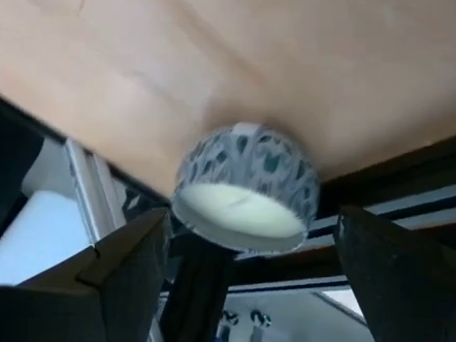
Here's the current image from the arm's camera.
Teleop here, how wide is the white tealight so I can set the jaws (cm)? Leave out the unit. 5.5
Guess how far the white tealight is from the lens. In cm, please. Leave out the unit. 11.4
